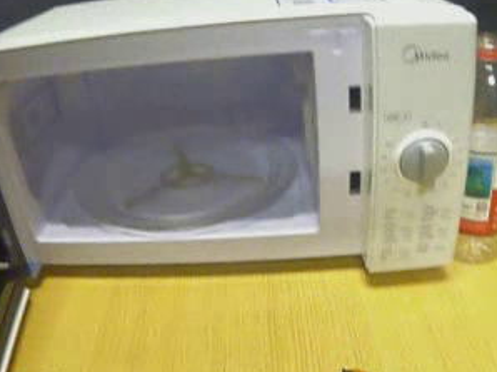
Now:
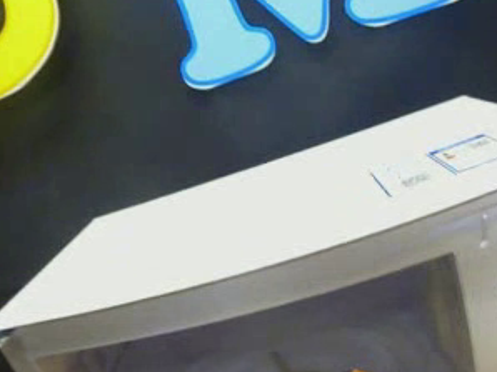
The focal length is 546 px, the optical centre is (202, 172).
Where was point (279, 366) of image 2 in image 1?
[179, 157]
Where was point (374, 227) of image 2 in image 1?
[253, 20]
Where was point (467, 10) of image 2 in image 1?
out of view
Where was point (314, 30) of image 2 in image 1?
out of view
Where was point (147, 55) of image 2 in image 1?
out of view
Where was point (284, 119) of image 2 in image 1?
out of view
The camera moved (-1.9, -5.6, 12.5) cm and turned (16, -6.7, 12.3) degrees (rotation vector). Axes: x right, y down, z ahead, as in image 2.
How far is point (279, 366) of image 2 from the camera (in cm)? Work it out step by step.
In image 1: (179, 157)
Lens distortion: too large to triangulate
Estimated depth ≈ 45.4 cm
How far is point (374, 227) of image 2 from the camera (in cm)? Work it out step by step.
In image 1: (253, 20)
Lens distortion: too large to triangulate
Estimated depth ≈ 24.7 cm
